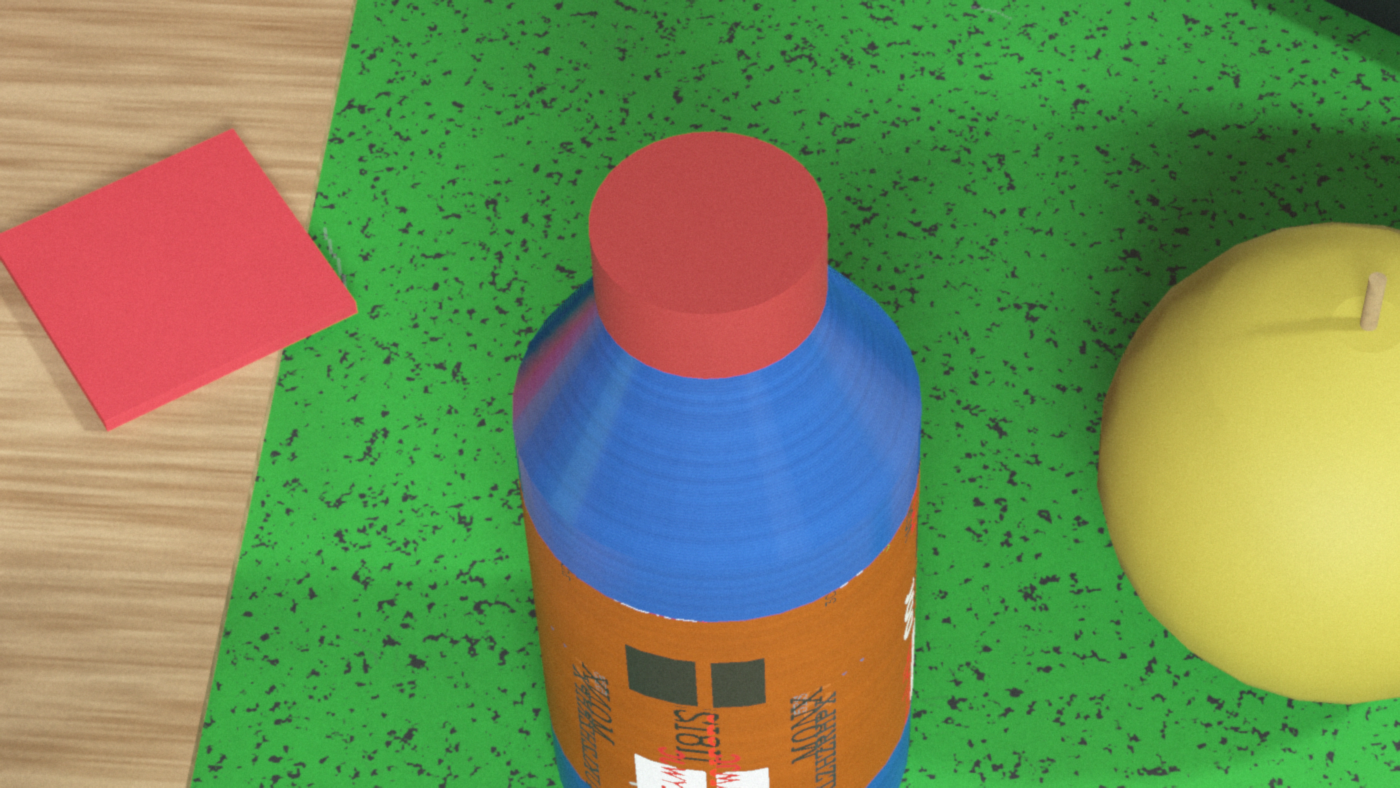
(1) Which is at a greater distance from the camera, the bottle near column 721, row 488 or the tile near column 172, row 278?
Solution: The tile
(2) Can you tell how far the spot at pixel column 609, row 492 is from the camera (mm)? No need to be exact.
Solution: 431 mm
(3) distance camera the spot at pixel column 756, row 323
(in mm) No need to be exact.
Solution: 412 mm
